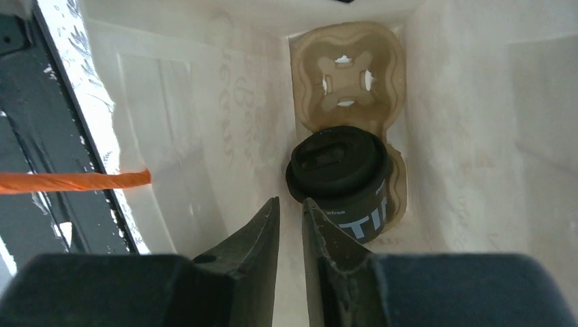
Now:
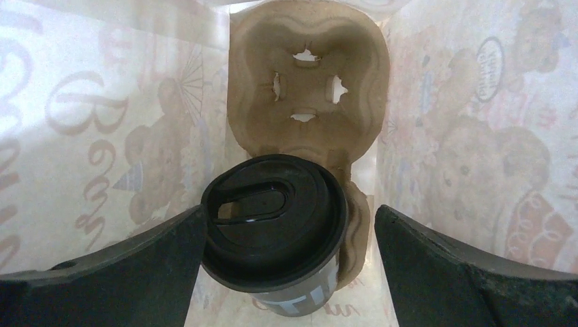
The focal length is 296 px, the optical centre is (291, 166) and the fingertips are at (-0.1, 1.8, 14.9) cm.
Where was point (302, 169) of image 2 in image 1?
[354, 132]
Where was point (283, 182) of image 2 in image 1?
[343, 142]
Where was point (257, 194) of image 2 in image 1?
[326, 152]
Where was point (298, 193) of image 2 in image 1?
[354, 147]
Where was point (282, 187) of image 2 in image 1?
[343, 145]
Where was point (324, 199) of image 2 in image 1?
[372, 149]
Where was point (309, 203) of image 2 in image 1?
[363, 154]
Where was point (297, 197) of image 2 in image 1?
[353, 149]
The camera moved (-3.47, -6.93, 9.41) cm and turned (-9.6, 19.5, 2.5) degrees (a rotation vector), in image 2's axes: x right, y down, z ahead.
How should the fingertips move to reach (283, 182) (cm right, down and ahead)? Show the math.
Match in image 1: (343, 142)
Lens distortion: small
Corrected for the turn = (343, 142) rotated by (9.6, -19.5, -2.5) degrees = (239, 90)
Shift in y = 90 − 182 = -92 px
Pixels from centre = 90 − 166 = -76 px
Depth = (focal length × move down − pixels from centre × move ahead) ÷ shift = (296 × (-6.93) − (-76) × 9.41) ÷ (-92) = (-2051.28 − (-715.16)) ÷ (-92) = -1336.12 ÷ (-92) = 14.5 cm
Right of the camera = (x − centre x) × depth ÷ focal length = (283 − 291) × 14.5 ÷ 296 = -0.4 cm
Down from the camera = (y − centre y) × depth ÷ focal length = (182 − 166) × 14.5 ÷ 296 = 0.8 cm
From the fingertips = (right, down, depth) − fingertips = (-0.4, 0.8, 14.5) − (-0.1, 1.8, 14.9) = (-0.3, -1.0, -0.4) cm
Between the fingers? maybe
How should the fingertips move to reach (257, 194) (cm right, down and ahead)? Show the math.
Match in image 1: (326, 152)
Lens distortion: small
Corrected for the turn = (326, 152) rotated by (9.6, -19.5, -2.5) degrees = (222, 101)
Shift in y = 101 − 194 = -93 px
Pixels from centre = 101 − 166 = -65 px
Depth = (focal length × move down − pixels from centre × move ahead) ÷ shift = (296 × (-6.93) − (-65) × 9.41) ÷ (-93) = (-2051.28 − (-611.65)) ÷ (-93) = -1439.63 ÷ (-93) = 15.5 cm
Right of the camera = (x − centre x) × depth ÷ focal length = (257 − 291) × 15.5 ÷ 296 = -1.8 cm
Down from the camera = (y − centre y) × depth ÷ focal length = (194 − 166) × 15.5 ÷ 296 = 1.5 cm
From the fingertips = (right, down, depth) − fingertips = (-1.8, 1.5, 15.5) − (-0.1, 1.8, 14.9) = (-1.7, -0.3, 0.6) cm
Between the fingers? maybe
